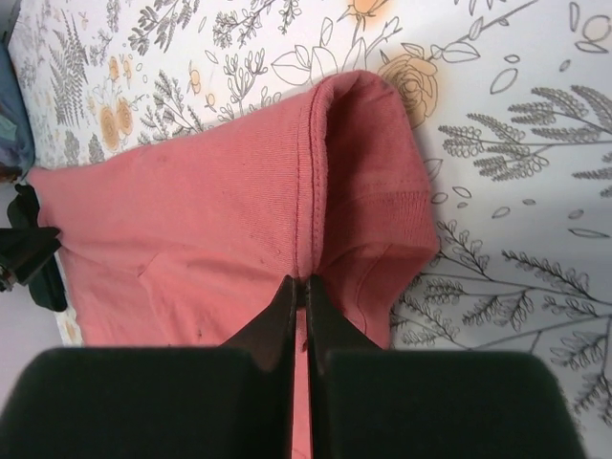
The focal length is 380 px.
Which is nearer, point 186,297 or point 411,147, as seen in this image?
point 411,147

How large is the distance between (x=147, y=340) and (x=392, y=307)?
31.9 centimetres

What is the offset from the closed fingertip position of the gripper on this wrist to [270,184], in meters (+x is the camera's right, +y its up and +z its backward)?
(-0.014, 0.040, -0.011)

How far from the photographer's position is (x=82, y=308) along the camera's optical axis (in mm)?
576

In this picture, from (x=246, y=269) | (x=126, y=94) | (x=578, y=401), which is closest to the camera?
(x=578, y=401)

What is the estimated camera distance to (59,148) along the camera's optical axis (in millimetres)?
474

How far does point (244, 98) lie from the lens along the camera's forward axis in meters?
0.198

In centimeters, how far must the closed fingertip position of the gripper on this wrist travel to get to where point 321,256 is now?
1.3

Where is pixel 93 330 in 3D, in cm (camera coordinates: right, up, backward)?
(-32.1, -14.5, -56.1)

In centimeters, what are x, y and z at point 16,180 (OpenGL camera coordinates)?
(-52.0, 9.6, -66.6)

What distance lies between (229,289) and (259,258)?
57mm

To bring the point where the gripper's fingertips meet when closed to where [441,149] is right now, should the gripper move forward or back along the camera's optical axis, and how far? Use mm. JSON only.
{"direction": "back", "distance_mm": 19}

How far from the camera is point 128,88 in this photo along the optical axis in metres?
0.294

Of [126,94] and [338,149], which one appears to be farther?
[126,94]

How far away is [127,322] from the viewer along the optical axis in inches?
16.94

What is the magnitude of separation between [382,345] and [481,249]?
0.059 metres

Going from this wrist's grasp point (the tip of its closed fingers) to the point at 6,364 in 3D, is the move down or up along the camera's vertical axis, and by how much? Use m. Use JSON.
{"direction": "down", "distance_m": 0.261}

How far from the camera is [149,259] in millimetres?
335

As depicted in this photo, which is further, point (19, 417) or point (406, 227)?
point (406, 227)

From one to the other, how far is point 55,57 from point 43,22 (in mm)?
41

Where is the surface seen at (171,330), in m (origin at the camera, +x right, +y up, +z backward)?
(-0.115, -0.082, -0.319)

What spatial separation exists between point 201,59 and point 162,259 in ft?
0.544

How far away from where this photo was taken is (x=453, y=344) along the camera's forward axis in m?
0.144

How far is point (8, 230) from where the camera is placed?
1.673 ft

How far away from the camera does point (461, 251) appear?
0.439 ft

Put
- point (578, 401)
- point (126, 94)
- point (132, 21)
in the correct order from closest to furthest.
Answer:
1. point (578, 401)
2. point (132, 21)
3. point (126, 94)

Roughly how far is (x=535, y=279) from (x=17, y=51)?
661 millimetres
